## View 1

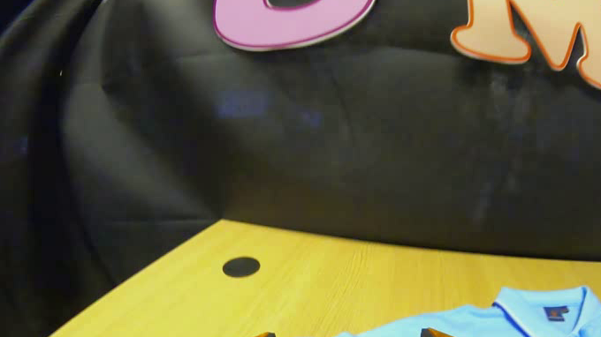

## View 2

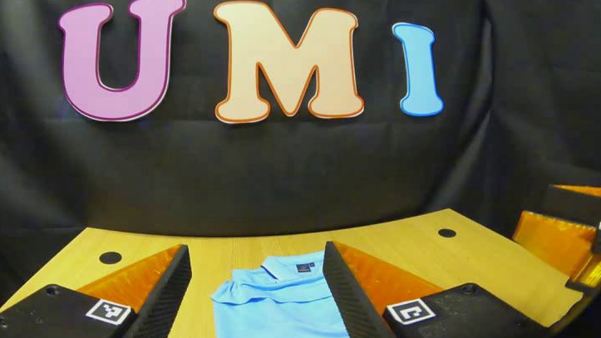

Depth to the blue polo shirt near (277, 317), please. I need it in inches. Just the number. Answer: 13.5
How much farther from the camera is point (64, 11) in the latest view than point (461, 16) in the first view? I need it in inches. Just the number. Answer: 1.7
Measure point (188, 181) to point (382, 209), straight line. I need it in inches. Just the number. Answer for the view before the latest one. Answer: 13.1
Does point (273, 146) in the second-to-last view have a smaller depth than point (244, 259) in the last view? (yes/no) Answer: yes
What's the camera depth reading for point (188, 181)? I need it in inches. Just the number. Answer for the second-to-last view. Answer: 18.8
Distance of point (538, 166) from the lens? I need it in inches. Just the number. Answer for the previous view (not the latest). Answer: 10.9
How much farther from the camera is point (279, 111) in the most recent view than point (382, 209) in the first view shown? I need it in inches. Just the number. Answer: 6.0
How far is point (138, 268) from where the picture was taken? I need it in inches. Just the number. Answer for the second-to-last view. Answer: 21.9
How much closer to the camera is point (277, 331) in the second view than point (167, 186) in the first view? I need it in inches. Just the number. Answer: 7.2
